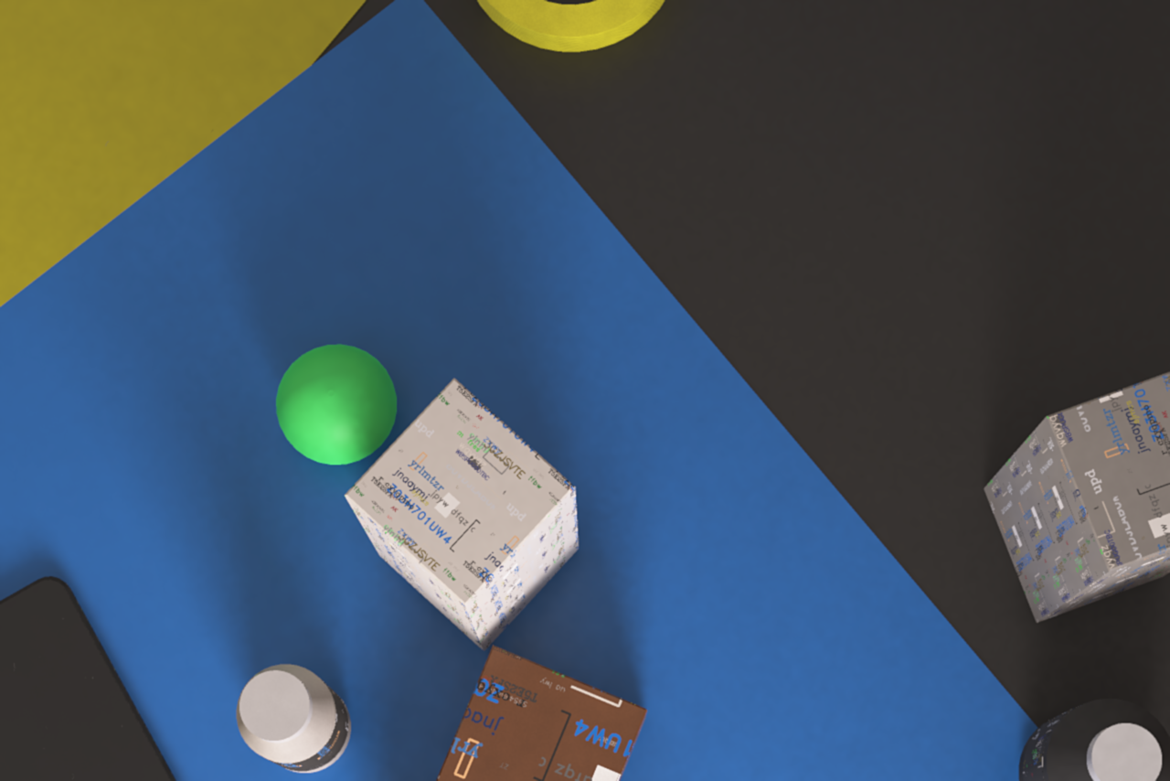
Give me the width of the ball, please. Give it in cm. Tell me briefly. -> Best guess: 6 cm.
